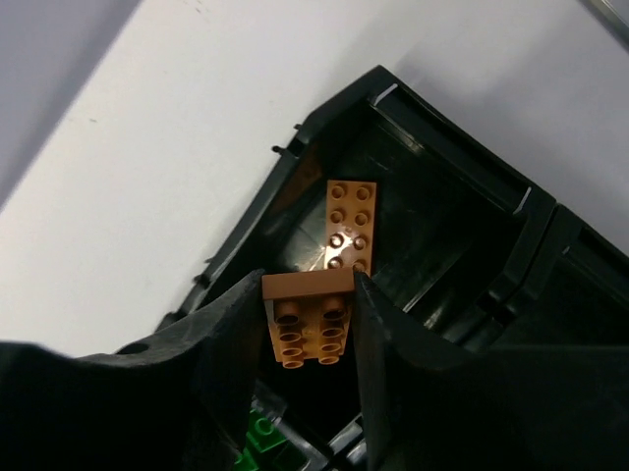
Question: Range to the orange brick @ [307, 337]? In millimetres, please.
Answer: 156 mm.

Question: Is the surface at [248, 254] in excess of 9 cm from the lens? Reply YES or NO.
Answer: YES.

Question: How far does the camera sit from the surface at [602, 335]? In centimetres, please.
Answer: 22.6 cm.

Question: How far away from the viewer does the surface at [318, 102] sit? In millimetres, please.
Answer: 252 mm.

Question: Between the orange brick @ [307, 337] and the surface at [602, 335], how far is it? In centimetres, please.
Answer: 18.7 cm.

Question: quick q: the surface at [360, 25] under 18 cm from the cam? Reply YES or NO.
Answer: NO.

